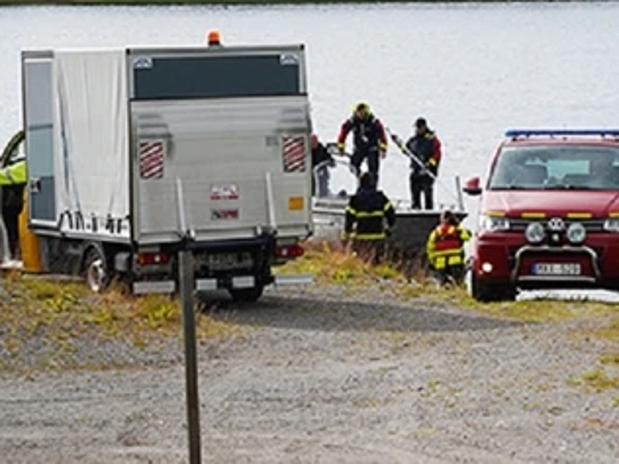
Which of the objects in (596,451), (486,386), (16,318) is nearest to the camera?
(596,451)

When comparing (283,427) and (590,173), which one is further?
(590,173)

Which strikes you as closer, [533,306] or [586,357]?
[586,357]

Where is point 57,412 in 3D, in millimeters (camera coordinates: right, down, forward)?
(-1636, 1172, 14315)

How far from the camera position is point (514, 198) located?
22040 millimetres

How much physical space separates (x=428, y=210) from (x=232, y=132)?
949 centimetres

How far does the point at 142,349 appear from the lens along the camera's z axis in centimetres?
1782

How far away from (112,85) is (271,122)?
158cm

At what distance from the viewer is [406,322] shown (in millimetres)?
20066

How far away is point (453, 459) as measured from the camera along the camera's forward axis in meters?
12.3

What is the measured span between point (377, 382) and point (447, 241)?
9.34 m

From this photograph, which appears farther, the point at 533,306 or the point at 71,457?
the point at 533,306

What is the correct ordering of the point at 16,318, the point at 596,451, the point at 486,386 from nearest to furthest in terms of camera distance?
the point at 596,451 < the point at 486,386 < the point at 16,318

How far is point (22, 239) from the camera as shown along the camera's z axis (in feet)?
77.6

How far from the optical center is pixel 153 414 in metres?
14.1

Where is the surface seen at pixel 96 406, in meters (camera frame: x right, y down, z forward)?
(-1.41, 1.15, 14.57)

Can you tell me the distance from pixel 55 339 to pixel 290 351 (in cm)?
199

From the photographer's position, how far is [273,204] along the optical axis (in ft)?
70.0

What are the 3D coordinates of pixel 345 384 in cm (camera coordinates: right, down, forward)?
(26, 108, 1547)

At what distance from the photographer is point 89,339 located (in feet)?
60.1

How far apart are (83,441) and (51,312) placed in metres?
6.86

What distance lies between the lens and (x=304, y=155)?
2139 centimetres

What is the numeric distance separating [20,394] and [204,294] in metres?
6.90
